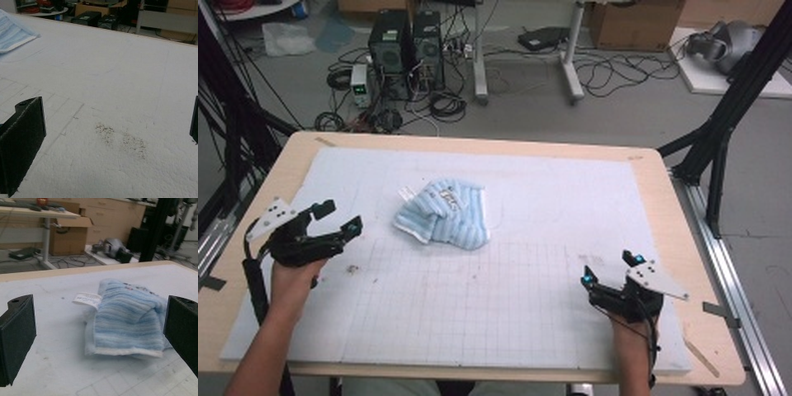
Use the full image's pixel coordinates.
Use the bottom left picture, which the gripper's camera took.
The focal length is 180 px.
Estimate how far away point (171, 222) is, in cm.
331.9
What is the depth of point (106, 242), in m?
2.584
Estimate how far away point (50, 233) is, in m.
2.343
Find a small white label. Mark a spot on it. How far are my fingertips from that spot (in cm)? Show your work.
Where the fingertips would meet: pixel (97, 308), depth ≈ 11.4 cm
Small white label: pixel (87, 299), depth ≈ 24.0 cm
Forward = object depth - fingertip depth = 24.0 - 11.4 = 12.6 cm
Right of the fingertips ≈ -0.4 cm
Down from the fingertips ≈ -0.5 cm
Straight-line distance = √(forward² + right² + down²) = √(12.6² + (-0.4)² + (-0.5)²) = 12.6 cm
